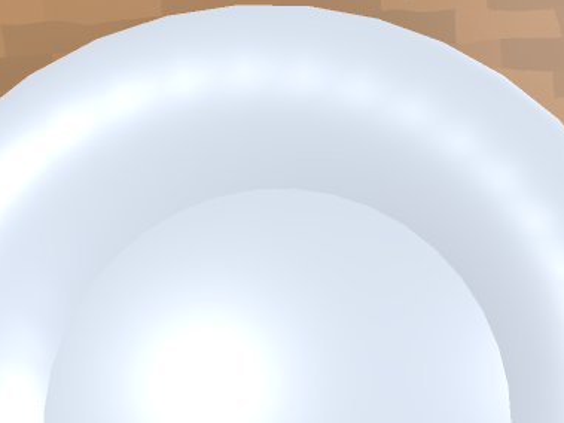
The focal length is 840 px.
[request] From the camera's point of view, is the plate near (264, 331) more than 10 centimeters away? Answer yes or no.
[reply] Yes
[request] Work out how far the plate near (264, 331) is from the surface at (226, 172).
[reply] Measured point to point, the plate near (264, 331) and the surface at (226, 172) are 4 centimeters apart.
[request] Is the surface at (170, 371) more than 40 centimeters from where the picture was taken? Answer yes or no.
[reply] No
